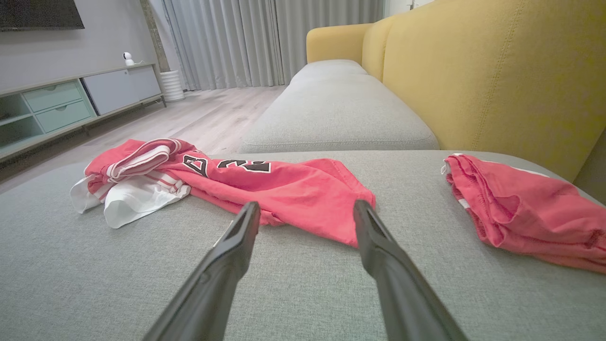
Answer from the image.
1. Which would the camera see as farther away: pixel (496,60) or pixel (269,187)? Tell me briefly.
That's pixel (496,60).
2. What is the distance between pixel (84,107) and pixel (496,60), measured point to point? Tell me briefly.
It comes to 105.4 in.
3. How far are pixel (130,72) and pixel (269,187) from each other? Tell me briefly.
They're about 113.7 in apart.
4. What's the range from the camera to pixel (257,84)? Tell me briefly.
Depth: 145.2 in.
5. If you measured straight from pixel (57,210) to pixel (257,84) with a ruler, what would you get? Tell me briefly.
approx 148.7 in
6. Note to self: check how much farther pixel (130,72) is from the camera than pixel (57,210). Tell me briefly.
77.5 in behind.
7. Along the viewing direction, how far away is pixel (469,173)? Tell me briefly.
Roughly 10.2 in from the viewpoint.
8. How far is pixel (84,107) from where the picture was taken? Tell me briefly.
73.8 in, roughly.
